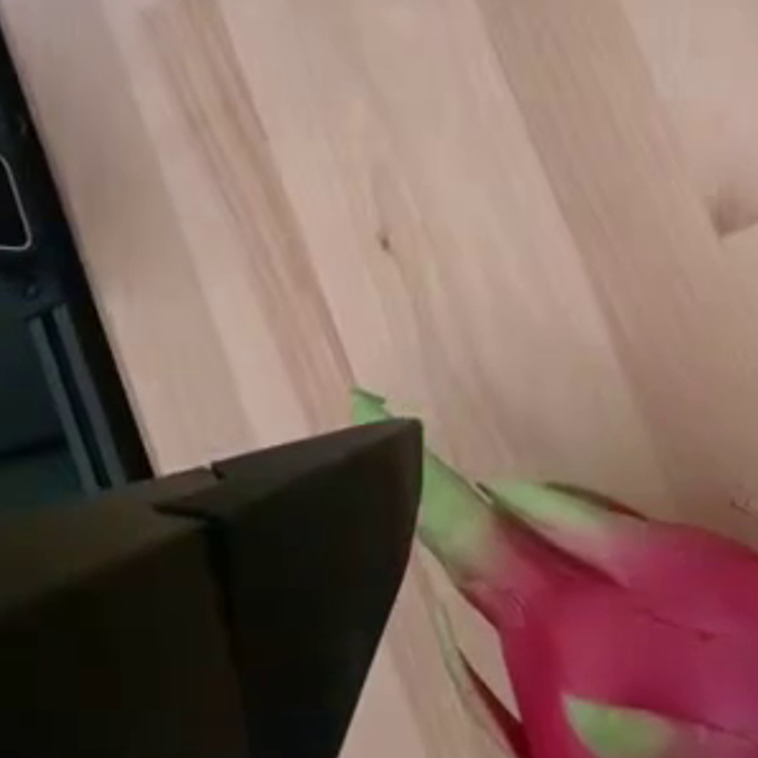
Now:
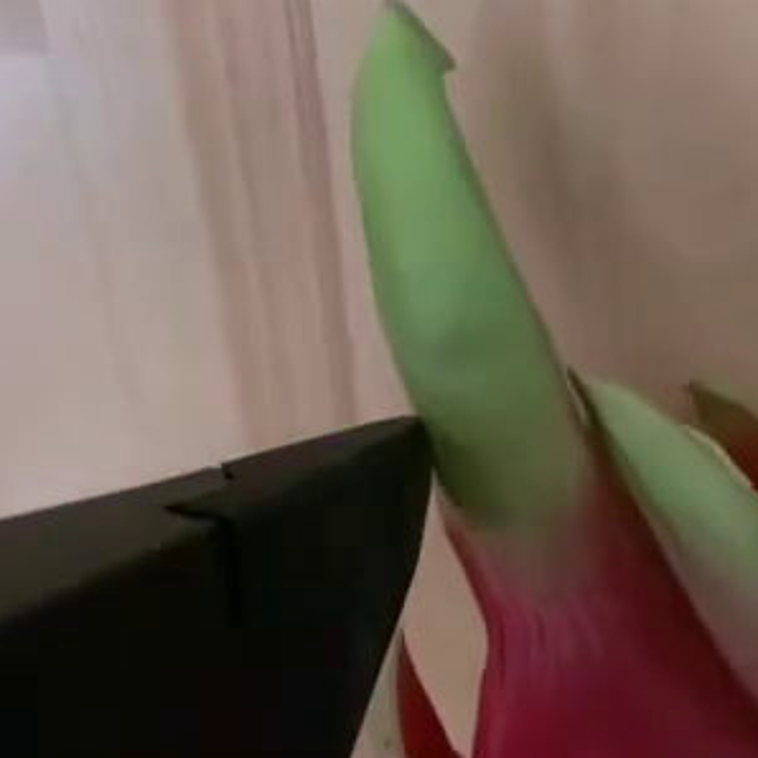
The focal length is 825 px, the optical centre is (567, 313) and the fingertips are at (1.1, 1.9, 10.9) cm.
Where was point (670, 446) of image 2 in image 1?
[541, 489]
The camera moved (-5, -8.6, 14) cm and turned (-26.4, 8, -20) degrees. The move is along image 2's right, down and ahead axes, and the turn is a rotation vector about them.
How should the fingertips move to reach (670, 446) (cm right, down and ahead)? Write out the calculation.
Same point in image 1: (541, 489)
Lens distortion: small
With the camera's turn undone = (541, 489) rotated by (26.4, -8, 20) degrees = (431, 67)
Shift in y = 67 - 446 = -379 px
Pixels from centre = 67 - 313 = -246 px
Depth = (focal length · move down - pixels from centre · move ahead) / shift = (825 · (-8.6) - (-246) · 14) / (-379) = (-7095 - (-3444)) / (-379) = -3651 / (-379) = 9.6 cm
Right of the camera = (x - centre x) · depth / focal length = (670 - 567) · 9.6 / 825 = 1.2 cm
Down from the camera = (y - centre y) · depth / focal length = (446 - 313) · 9.6 / 825 = 1.5 cm
From the fingertips = (right, down, depth) - fingertips = (1.2, 1.5, 9.6) - (1.1, 1.9, 10.9) = (0.1, -0.4, -1.3) cm
Between the fingers? yes
